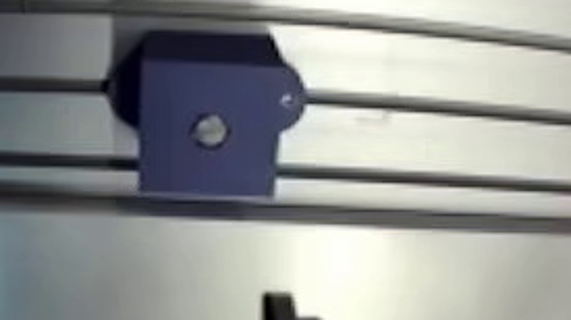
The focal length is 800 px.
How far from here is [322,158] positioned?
508 mm

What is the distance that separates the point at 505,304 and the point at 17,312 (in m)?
0.345

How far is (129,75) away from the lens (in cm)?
46.4

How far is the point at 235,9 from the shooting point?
469 mm

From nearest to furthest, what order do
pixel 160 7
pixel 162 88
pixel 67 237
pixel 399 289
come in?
pixel 162 88 < pixel 160 7 < pixel 67 237 < pixel 399 289

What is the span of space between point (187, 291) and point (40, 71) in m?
0.176

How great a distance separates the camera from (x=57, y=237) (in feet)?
1.637

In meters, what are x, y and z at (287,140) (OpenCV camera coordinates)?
(0.001, -0.012, 0.500)

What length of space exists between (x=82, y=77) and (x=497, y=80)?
0.260 m

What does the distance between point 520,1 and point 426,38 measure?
0.217ft

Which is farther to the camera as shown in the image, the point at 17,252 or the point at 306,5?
the point at 17,252

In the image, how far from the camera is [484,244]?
531mm

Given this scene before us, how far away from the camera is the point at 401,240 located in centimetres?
52.5

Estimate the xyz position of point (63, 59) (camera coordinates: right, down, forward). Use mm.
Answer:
(-133, -62, 465)

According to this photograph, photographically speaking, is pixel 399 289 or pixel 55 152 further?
pixel 399 289

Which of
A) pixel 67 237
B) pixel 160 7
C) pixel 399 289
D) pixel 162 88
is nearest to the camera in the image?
pixel 162 88

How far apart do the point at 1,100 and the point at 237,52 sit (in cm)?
15.6

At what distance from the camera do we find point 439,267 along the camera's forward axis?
535mm

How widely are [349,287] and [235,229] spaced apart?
0.089m

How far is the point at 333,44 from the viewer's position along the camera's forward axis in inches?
18.90

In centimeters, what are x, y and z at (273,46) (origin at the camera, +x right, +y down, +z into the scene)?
(-0.7, -6.4, 44.8)

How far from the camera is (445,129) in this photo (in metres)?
0.508
